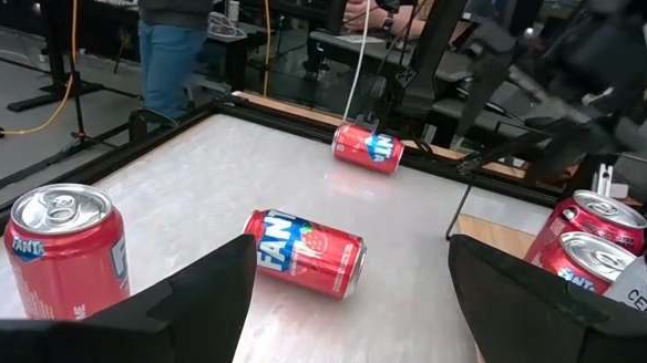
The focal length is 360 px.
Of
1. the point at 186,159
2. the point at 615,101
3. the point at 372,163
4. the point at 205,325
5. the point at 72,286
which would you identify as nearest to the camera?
the point at 205,325

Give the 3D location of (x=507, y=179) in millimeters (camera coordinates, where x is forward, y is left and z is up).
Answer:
(729, -373, 3)

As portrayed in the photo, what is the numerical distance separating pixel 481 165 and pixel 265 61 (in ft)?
7.155

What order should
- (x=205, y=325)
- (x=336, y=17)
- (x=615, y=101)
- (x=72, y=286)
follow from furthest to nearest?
(x=336, y=17) > (x=615, y=101) > (x=72, y=286) > (x=205, y=325)

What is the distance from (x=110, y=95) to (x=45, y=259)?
301.2 cm

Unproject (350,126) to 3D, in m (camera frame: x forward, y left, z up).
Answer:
(0.652, -0.048, 0.099)

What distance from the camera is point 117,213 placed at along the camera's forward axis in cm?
24.5

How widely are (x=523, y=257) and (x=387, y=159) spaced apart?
26.4cm

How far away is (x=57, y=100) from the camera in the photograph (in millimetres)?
2462

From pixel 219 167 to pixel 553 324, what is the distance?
52.9 centimetres

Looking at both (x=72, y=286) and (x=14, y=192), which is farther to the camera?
(x=14, y=192)

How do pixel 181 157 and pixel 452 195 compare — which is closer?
pixel 181 157

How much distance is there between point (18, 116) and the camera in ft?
7.121

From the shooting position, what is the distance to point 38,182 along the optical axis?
1671 mm

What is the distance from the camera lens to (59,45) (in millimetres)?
2371

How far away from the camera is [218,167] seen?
1.810 feet

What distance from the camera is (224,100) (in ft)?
2.510

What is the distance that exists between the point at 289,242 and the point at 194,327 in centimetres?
28.5

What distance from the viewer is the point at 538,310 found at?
69 mm

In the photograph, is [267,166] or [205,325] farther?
[267,166]

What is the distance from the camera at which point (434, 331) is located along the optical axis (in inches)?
14.38

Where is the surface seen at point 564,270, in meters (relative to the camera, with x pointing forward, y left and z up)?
(0.222, -0.149, -0.055)

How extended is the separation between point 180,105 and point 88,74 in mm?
1864
